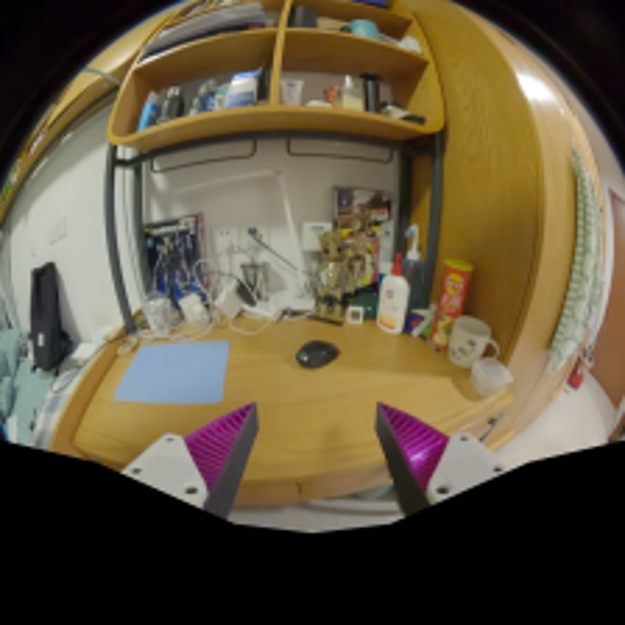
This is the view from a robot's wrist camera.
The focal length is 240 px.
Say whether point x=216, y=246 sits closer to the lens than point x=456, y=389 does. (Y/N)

N

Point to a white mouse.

I don't see any white mouse in this image.

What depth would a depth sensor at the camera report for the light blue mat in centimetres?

47.3 cm

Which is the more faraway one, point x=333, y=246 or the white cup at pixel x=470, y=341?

point x=333, y=246

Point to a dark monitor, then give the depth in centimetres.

I can't spot any dark monitor.

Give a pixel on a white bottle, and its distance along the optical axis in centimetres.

x=394, y=297, 56.6 cm

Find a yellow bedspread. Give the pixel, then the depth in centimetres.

I don't see any yellow bedspread in this image.

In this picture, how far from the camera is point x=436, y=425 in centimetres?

34.8 cm

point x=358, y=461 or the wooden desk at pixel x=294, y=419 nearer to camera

point x=358, y=461

